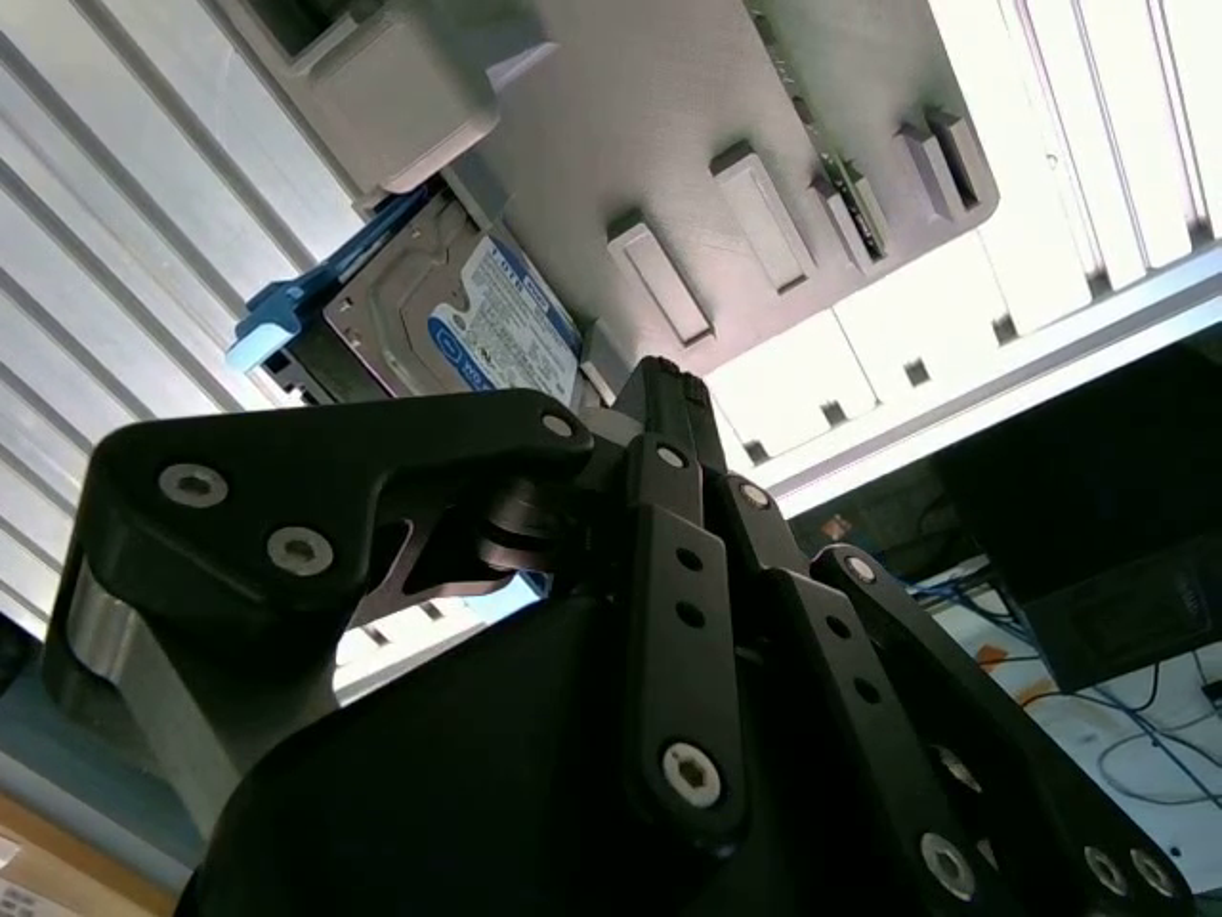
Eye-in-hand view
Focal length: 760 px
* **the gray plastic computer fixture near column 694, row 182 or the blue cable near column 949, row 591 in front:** gray plastic computer fixture
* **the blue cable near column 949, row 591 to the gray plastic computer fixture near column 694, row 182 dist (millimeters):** 1108
